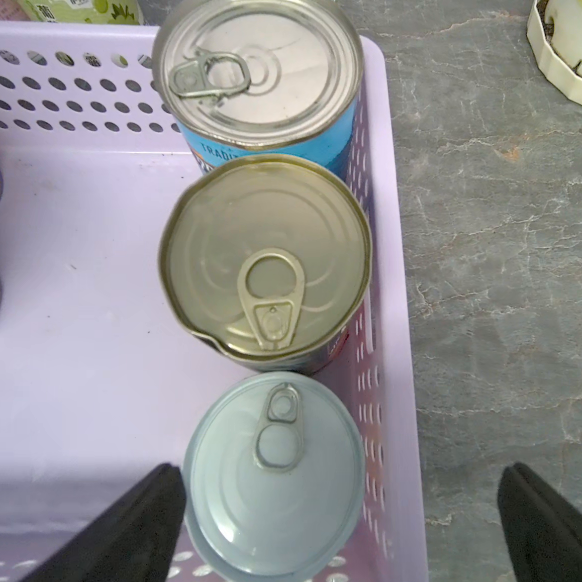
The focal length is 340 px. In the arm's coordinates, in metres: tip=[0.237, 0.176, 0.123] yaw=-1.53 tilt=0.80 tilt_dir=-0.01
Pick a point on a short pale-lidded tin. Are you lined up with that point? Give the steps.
Short pale-lidded tin: at (277, 480)
Where the gripper would land if lowered vertically: (333, 465)
Offset right in the image ≈ -0.023 m
Offset up in the image ≈ -0.006 m
Image right, in the arm's axes = (cos(yaw), sin(yaw)) = (cos(-1.53), sin(-1.53)) = (0.041, -0.999)
Image up, in the arm's axes = (-sin(yaw), cos(yaw)) = (0.999, 0.041)
Move = offset right * image right + offset up * image up = -0.023 * (0.041, -0.999) + (-0.006) * (0.999, 0.041) = (-0.007, 0.023) m
Target = tip + move = (0.237, 0.176) + (-0.007, 0.023) = (0.230, 0.199) m
Distance to move = sqrt((-0.007)^2 + 0.023^2) = 0.024 m
Lined up (within 0.02 m)? 0.024 >= 0.02, so no
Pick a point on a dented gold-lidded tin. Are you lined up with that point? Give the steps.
Dented gold-lidded tin: at (266, 260)
Where the gripper would land if lowered vertically: (333, 465)
Offset right in the image ≈ -0.026 m
Offset up in the image ≈ 0.065 m
Image right, in the arm's axes = (cos(yaw), sin(yaw)) = (cos(-1.53), sin(-1.53)) = (0.041, -0.999)
Image up, in the arm's axes = (-sin(yaw), cos(yaw)) = (0.999, 0.041)
Move = offset right * image right + offset up * image up = -0.026 * (0.041, -0.999) + 0.065 * (0.999, 0.041) = (0.064, 0.029) m
Target = tip + move = (0.237, 0.176) + (0.064, 0.029) = (0.301, 0.205) m
Distance to move = sqrt(0.064^2 + 0.029^2) = 0.070 m
Lined up (within 0.02 m)? 0.070 >= 0.02, so no
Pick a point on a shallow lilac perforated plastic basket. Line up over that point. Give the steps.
Shallow lilac perforated plastic basket: at (88, 418)
Where the gripper would land if lowered vertically: (333, 465)
Offset right in the image ≈ -0.139 m
Offset up in the image ≈ 0.016 m
Image right, in the arm's axes = (cos(yaw), sin(yaw)) = (cos(-1.53), sin(-1.53)) = (0.041, -0.999)
Image up, in the arm's axes = (-sin(yaw), cos(yaw)) = (0.999, 0.041)
Move = offset right * image right + offset up * image up = -0.139 * (0.041, -0.999) + 0.016 * (0.999, 0.041) = (0.010, 0.140) m
Target = tip + move = (0.237, 0.176) + (0.010, 0.140) = (0.247, 0.316) m
Distance to move = sqrt(0.010^2 + 0.140^2) = 0.140 m
Lined up to begin with (within 0.02 m)? 0.140 >= 0.02, so no
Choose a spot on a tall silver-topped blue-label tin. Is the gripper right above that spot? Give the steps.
Tall silver-topped blue-label tin: at (260, 73)
Where the gripper would land if lowered vertically: (333, 465)
Offset right in the image ≈ -0.034 m
Offset up in the image ≈ 0.142 m
Image right, in the arm's axes = (cos(yaw), sin(yaw)) = (cos(-1.53), sin(-1.53)) = (0.041, -0.999)
Image up, in the arm's axes = (-sin(yaw), cos(yaw)) = (0.999, 0.041)
Move = offset right * image right + offset up * image up = -0.034 * (0.041, -0.999) + 0.142 * (0.999, 0.041) = (0.140, 0.040) m
Target = tip + move = (0.237, 0.176) + (0.140, 0.040) = (0.377, 0.216) m
Distance to move = sqrt(0.140^2 + 0.040^2) = 0.146 m
Lined up (within 0.02 m)? 0.146 >= 0.02, so no
